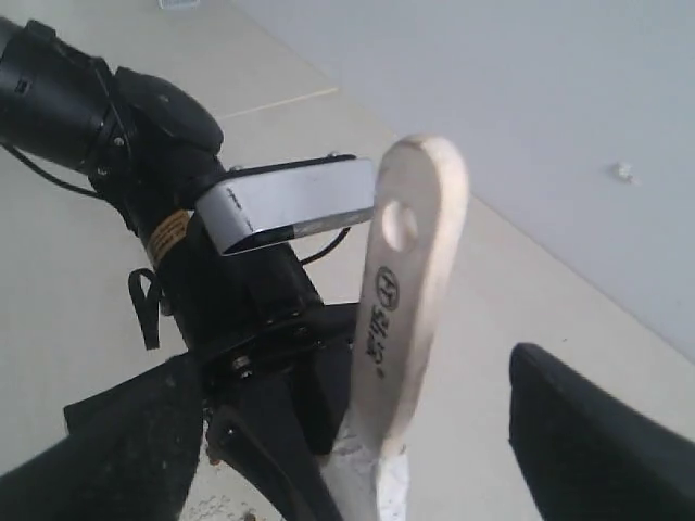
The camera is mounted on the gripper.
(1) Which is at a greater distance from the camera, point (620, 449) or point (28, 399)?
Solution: From the camera's viewpoint, the farther of point (620, 449) and point (28, 399) is point (28, 399).
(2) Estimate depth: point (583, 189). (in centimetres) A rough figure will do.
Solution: In camera coordinates, point (583, 189) has a depth of 50 cm.
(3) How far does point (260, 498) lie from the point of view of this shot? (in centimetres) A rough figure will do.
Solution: From where the picture was taken, point (260, 498) is about 38 cm away.
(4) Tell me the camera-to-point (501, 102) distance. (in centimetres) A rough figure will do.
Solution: The z-distance from the camera to point (501, 102) is 56 cm.
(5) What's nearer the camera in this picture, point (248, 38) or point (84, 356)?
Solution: The nearer to the camera, of point (248, 38) and point (84, 356), is point (84, 356).
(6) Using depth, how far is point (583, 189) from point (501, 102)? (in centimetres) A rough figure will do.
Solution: The distance from point (583, 189) to point (501, 102) is 13 cm.
